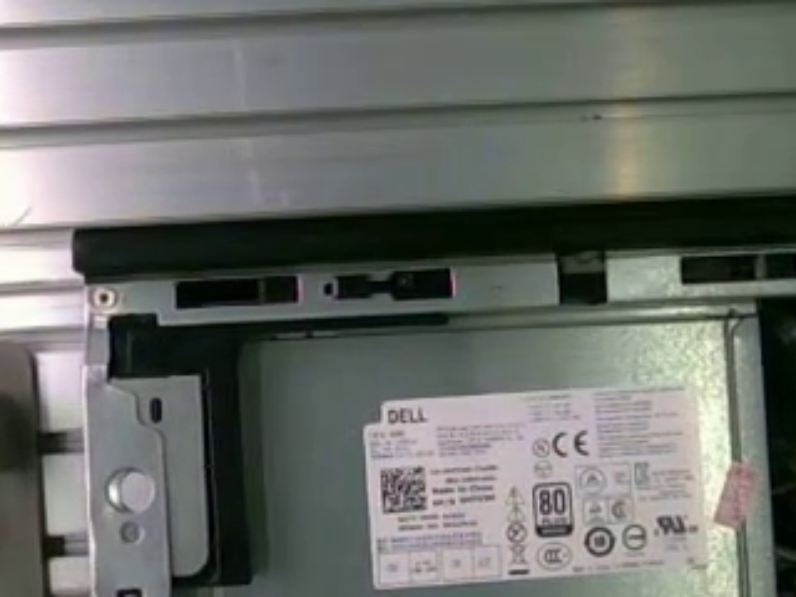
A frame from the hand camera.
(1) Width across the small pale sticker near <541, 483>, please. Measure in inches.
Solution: Close to 1.7 in.
